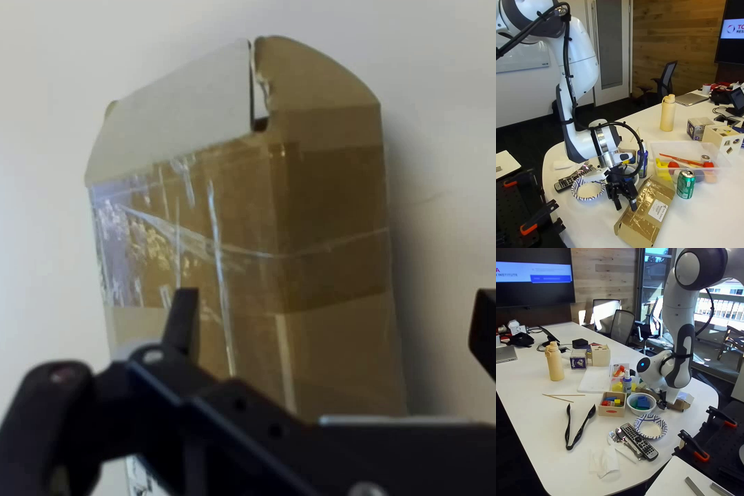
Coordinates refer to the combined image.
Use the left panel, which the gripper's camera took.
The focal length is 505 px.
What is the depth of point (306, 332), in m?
0.167
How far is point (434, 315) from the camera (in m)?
0.200
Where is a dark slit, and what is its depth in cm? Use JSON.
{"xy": [261, 124], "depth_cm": 17.1}
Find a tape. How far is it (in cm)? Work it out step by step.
Location: (208, 207)
Opposite edges: (231, 141), (254, 314)
Apparent span = √((254 − 231)² + (314 − 141)²) = 175 px
True span ≈ 5.9 cm
Distance = focal length × true span ÷ apparent span = 505 × 5.9 ÷ 175 = 17.0 cm
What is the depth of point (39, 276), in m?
0.368
